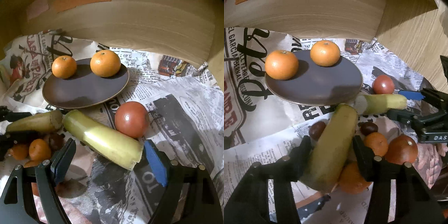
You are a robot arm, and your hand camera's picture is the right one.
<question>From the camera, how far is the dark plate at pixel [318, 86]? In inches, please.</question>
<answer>7.3 in</answer>
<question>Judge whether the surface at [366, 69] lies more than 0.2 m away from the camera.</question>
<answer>Yes</answer>
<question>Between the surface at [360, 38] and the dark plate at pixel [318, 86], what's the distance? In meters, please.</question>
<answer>0.339 m</answer>
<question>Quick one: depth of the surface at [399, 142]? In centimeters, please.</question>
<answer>11.3 cm</answer>
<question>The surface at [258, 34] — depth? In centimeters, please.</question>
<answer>12.8 cm</answer>
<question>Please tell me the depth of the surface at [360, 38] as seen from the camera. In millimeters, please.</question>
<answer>354 mm</answer>
